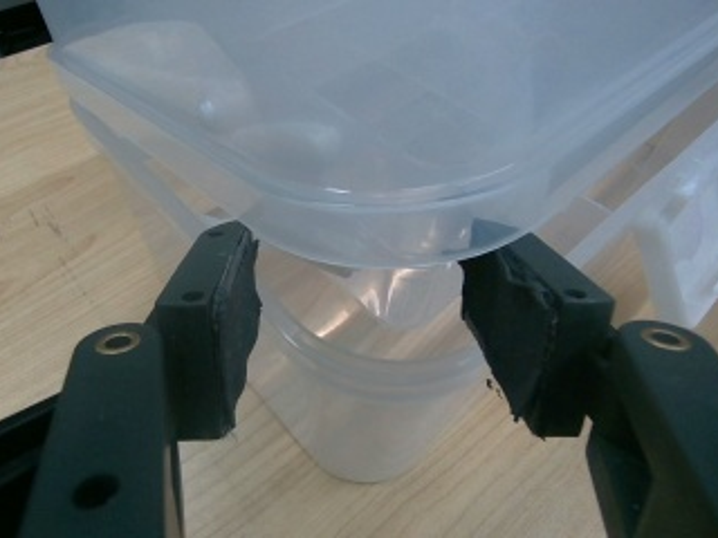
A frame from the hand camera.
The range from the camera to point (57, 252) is 0.25 m.
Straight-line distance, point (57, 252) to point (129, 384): 0.24 m.
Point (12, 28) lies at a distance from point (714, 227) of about 2.14 m.
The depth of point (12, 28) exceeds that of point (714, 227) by 1.42 m.
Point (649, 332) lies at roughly 0.08 m from the camera.
